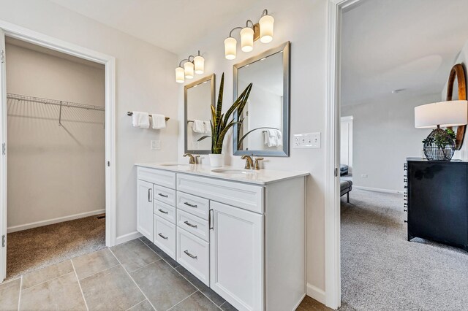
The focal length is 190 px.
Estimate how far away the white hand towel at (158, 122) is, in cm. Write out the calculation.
Endpoints: (158, 114), (158, 129)
Actual size ~ 18.7 cm
Size in pixels = 129 - 114 = 15 px
Depth = focal length * actual size / size in pixels = 190 * 18.7 / 15 = 236.9 cm
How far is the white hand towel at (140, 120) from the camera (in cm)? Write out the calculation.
Endpoints: (132, 120), (149, 120)
Actual size ~ 19.8 cm
Size in pixels = 149 - 132 = 17 px
Depth = focal length * actual size / size in pixels = 190 * 19.8 / 17 = 221.3 cm
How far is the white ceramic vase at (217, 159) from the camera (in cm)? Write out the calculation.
Endpoints: (209, 160), (224, 160)
Actual size ~ 14.2 cm
Size in pixels = 224 - 209 = 15 px
Depth = focal length * actual size / size in pixels = 190 * 14.2 / 15 = 179.9 cm
